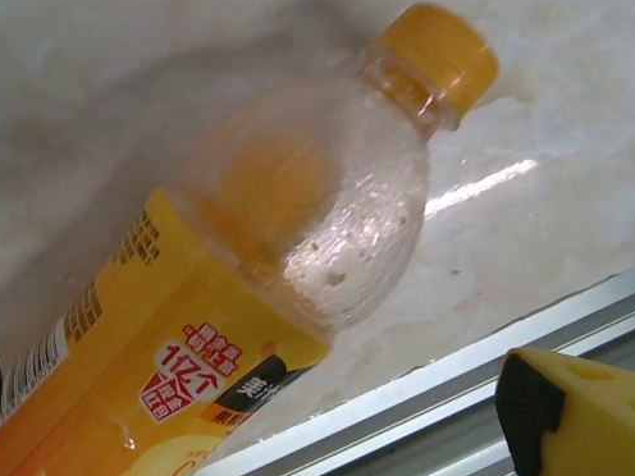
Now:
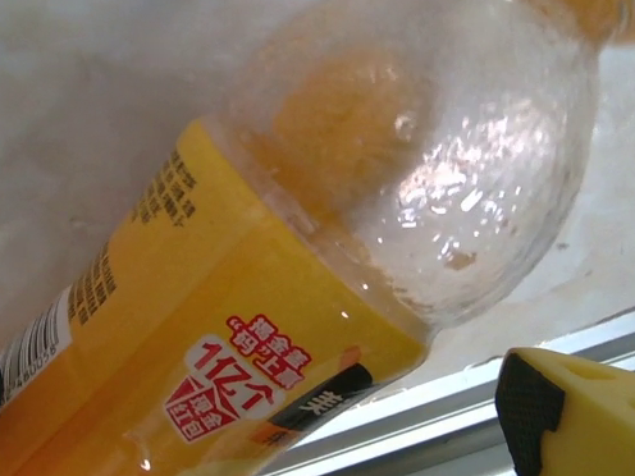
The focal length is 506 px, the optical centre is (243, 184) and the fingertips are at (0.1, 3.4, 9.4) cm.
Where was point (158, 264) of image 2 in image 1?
[134, 293]
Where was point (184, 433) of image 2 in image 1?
[155, 414]
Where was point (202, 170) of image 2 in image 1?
[164, 224]
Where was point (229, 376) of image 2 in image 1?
[186, 369]
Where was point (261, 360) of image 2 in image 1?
[208, 355]
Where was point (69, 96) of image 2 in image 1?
[62, 180]
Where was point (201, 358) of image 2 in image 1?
[166, 357]
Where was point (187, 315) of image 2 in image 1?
[155, 327]
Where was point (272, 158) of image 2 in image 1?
[213, 214]
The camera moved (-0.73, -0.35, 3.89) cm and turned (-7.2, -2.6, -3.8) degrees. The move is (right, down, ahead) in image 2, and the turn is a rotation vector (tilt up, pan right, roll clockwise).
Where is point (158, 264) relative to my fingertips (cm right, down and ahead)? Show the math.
Same point in image 1: (134, 293)
Lens distortion: small
Corrected for the turn = (134, 293) rotated by (7.2, 2.6, 3.8) degrees = (155, 221)
Disparity in y = 221 − 264 = -43 px
Pixels from centre = 221 − 184 = 37 px
Depth = (focal length × move down − pixels from centre × move ahead) / disparity = (506 × (-0.35) − 37 × 3.89) / (-43) = (-177.1 − 143.93) / (-43) = -321.03 / (-43) = 7.5 cm
Right of the camera = (x − centre x) × depth / focal length = (158 − 243) × 7.5 / 506 = -1.3 cm
Down from the camera = (y − centre y) × depth / focal length = (264 − 184) × 7.5 / 506 = 1.2 cm
From the fingertips = (right, down, depth) − fingertips = (-1.3, 1.2, 7.5) − (0.1, 3.4, 9.4) = (-1.4, -2.2, -1.9) cm
If I closed now, would that point be between the fingertips? no
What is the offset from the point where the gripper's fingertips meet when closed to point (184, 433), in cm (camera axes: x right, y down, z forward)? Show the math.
Same point in image 1: (155, 414)
Lens distortion: small
Corrected for the turn = (155, 414) rotated by (7.2, 2.6, 3.8) degrees = (170, 335)
Disparity in y = 335 − 433 = -98 px
Pixels from centre = 335 − 184 = 151 px
Depth = (focal length × move down − pixels from centre × move ahead) / disparity = (506 × (-0.35) − 151 × 3.89) / (-98) = (-177.1 − 587.39) / (-98) = -764.49 / (-98) = 7.8 cm
Right of the camera = (x − centre x) × depth / focal length = (184 − 243) × 7.8 / 506 = -0.9 cm
Down from the camera = (y − centre y) × depth / focal length = (433 − 184) × 7.8 / 506 = 3.8 cm
From the fingertips = (right, down, depth) − fingertips = (-0.9, 3.8, 7.8) − (0.1, 3.4, 9.4) = (-1.0, 0.4, -1.6) cm
If I closed now, would that point be between the fingertips? yes
